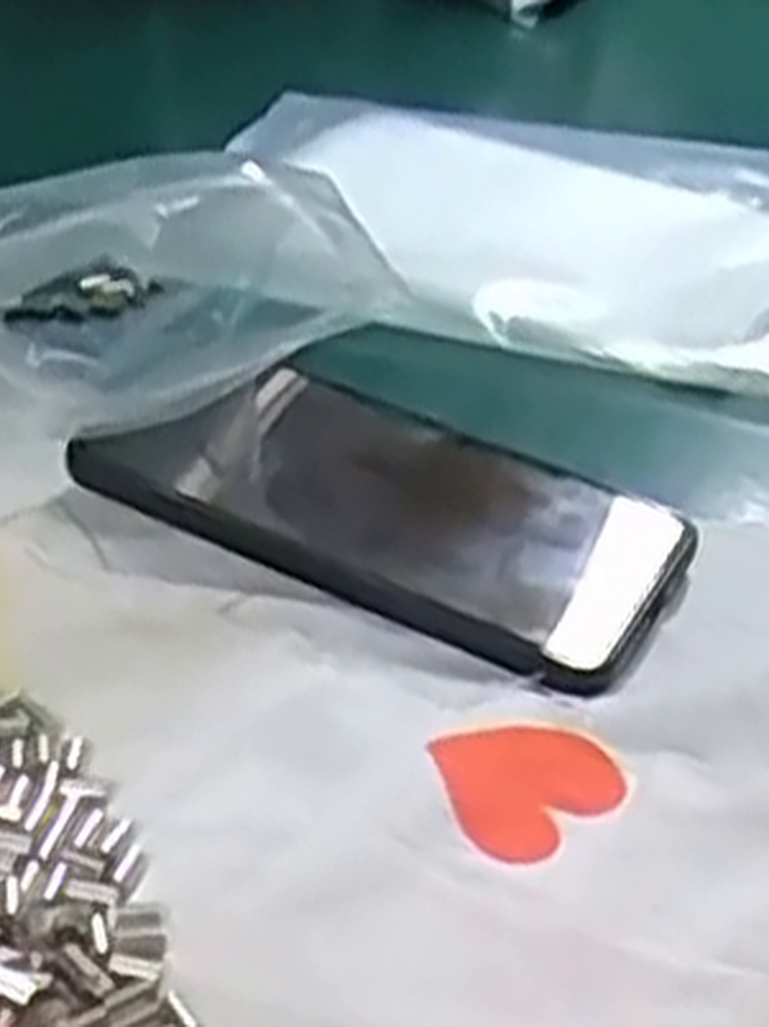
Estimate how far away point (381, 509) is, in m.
0.480
